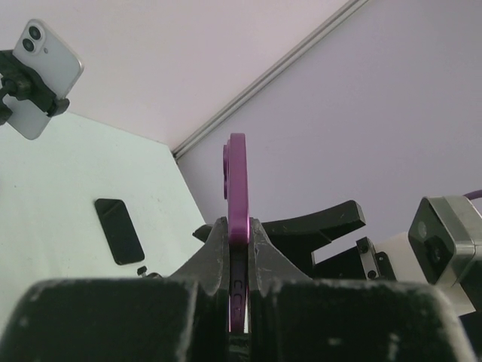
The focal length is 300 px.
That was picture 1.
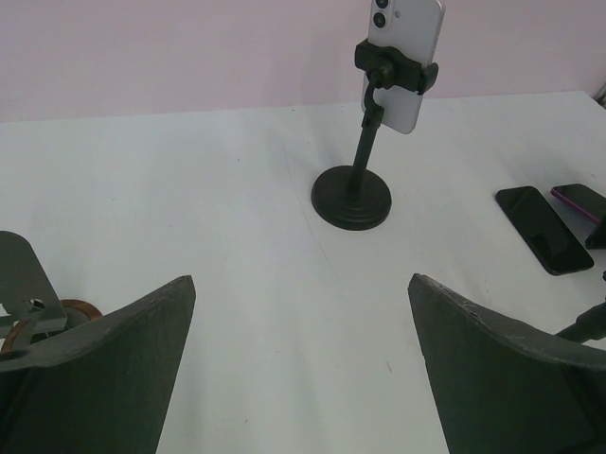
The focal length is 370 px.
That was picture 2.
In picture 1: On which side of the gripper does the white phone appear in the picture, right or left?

Left

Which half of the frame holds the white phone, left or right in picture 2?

Right

